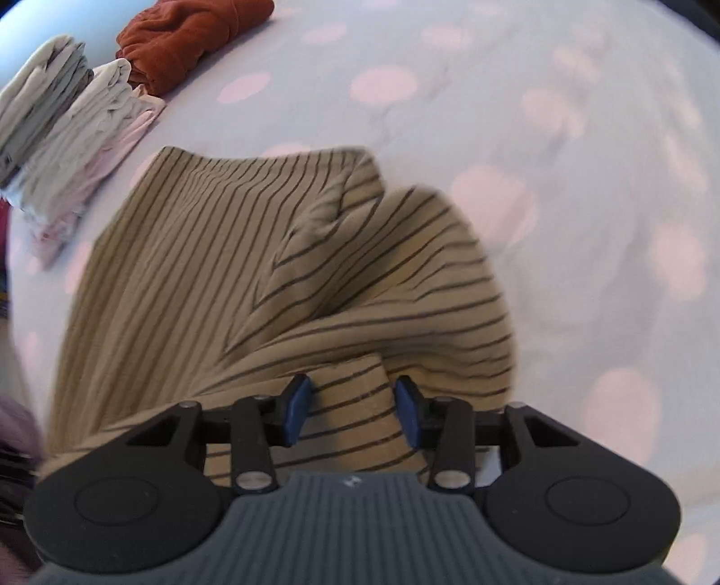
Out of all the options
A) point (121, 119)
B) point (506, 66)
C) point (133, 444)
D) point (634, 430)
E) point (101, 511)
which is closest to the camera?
point (101, 511)

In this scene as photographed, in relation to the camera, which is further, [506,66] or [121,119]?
[506,66]

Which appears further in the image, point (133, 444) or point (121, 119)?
point (121, 119)

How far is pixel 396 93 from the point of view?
15.02 inches

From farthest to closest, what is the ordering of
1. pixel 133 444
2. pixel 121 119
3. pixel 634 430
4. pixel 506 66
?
1. pixel 506 66
2. pixel 121 119
3. pixel 634 430
4. pixel 133 444

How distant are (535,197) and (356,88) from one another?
27.7 centimetres

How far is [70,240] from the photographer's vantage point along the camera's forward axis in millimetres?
337

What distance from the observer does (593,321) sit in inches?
9.82

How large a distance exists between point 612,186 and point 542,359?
0.776 feet

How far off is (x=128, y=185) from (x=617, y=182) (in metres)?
0.63

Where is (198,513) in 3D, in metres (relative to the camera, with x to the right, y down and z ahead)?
(-0.026, 0.035, 0.044)

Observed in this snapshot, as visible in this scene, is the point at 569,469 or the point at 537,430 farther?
the point at 537,430

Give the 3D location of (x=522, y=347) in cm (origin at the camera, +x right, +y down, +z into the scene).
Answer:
(13.7, 3.6, 25.5)

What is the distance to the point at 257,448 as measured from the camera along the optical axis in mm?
66

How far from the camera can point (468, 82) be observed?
14.86 inches

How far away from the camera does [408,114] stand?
0.36m

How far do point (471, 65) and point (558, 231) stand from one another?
1.011 ft

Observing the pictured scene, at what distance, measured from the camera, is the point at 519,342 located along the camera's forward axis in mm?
257

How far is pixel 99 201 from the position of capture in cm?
35.2

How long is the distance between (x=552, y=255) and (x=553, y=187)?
0.09m

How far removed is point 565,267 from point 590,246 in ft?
0.14

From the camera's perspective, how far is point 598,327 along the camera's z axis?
24.7cm

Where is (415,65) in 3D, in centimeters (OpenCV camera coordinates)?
(8.6, -35.1, 40.3)
